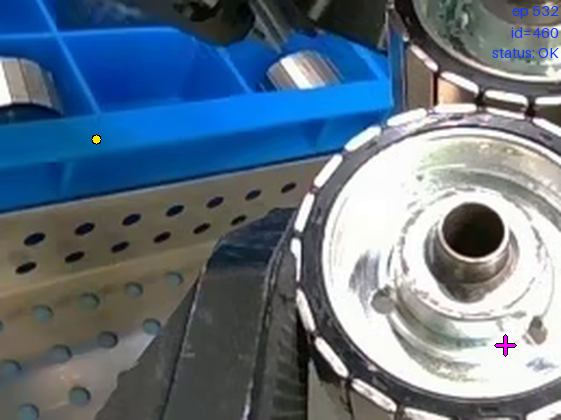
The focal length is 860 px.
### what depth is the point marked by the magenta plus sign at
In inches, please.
3.0

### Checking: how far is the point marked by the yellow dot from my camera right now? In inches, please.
8.9

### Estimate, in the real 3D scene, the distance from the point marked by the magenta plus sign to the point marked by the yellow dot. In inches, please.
6.6

